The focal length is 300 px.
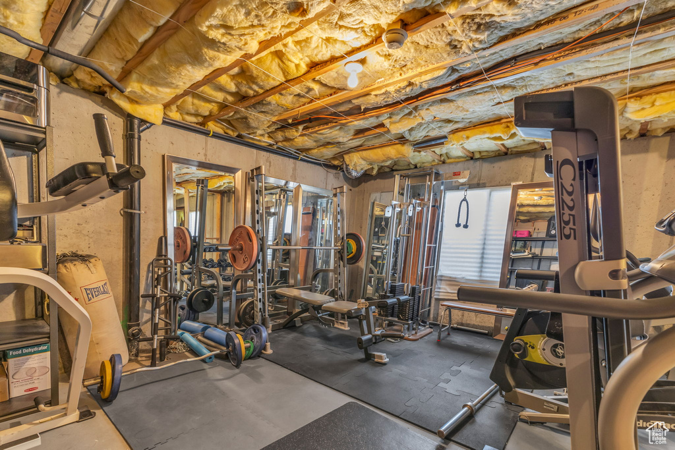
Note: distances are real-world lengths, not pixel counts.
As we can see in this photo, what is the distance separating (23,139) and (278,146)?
3.00 m

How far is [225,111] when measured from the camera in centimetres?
347

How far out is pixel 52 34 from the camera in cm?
218

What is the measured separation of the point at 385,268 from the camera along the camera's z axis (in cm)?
504

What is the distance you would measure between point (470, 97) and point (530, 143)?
1739 mm

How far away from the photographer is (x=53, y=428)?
195cm

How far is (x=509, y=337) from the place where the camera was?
2199 millimetres

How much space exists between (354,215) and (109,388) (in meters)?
4.71

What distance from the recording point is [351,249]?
180 inches

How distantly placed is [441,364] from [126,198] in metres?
3.87

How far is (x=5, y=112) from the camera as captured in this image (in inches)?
75.1

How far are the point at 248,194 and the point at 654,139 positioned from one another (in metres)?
5.15

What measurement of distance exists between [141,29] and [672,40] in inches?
145

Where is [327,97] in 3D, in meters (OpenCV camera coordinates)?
(-0.10, -1.35, 3.15)

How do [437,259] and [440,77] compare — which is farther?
[437,259]

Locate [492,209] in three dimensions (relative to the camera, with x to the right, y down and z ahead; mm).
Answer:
(2461, -241, 4766)

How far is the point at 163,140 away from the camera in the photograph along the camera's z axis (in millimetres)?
3549

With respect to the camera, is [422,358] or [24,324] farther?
[422,358]

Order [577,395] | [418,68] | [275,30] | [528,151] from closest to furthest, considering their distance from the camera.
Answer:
1. [577,395]
2. [275,30]
3. [418,68]
4. [528,151]

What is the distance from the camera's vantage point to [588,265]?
1.01 meters

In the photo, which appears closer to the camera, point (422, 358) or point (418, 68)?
point (418, 68)

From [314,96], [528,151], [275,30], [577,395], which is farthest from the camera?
[528,151]

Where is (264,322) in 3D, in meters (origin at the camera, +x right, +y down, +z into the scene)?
(-0.85, 1.13, 3.47)
